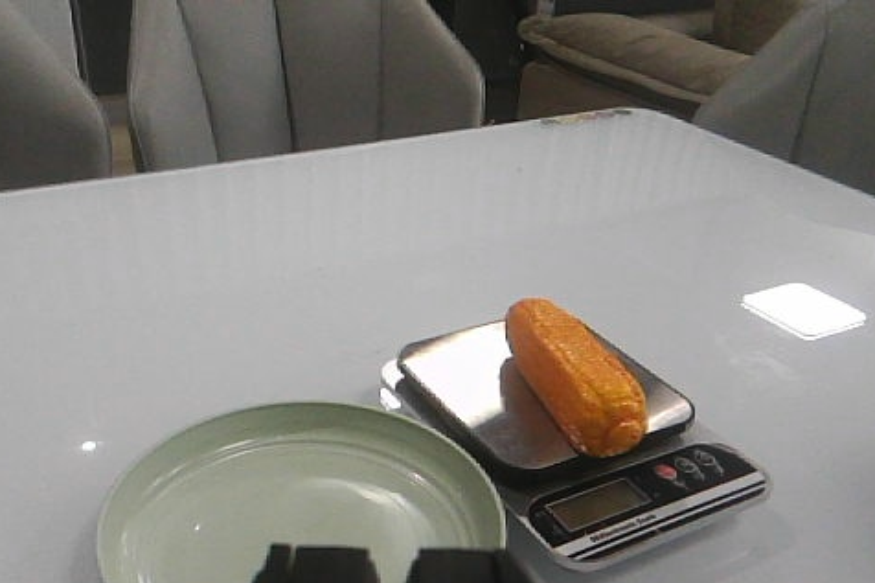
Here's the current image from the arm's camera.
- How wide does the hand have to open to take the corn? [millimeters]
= 44
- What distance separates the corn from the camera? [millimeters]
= 476
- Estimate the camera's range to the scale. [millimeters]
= 467
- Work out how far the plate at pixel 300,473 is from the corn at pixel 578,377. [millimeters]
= 161
